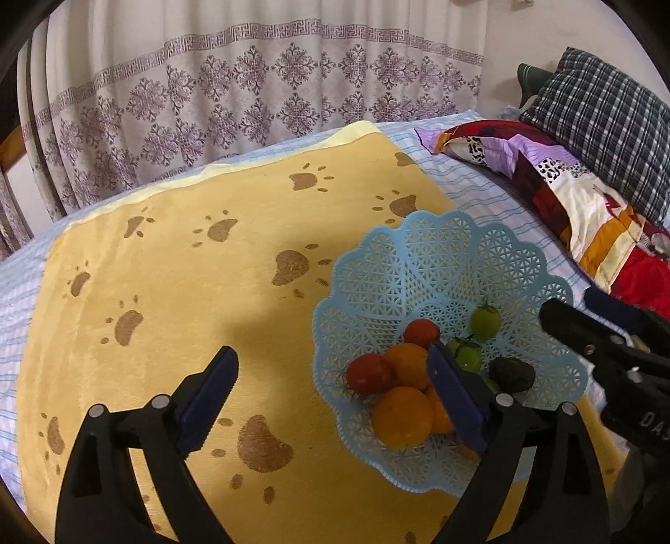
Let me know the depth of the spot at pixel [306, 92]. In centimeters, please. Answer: Looks like 57.2 cm.
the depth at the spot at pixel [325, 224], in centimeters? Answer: I'd estimate 28.5 cm.
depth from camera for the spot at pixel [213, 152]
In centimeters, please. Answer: Estimated at 61.9 cm.
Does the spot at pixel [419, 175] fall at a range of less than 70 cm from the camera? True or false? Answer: True
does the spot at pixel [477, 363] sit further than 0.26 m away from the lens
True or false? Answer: False
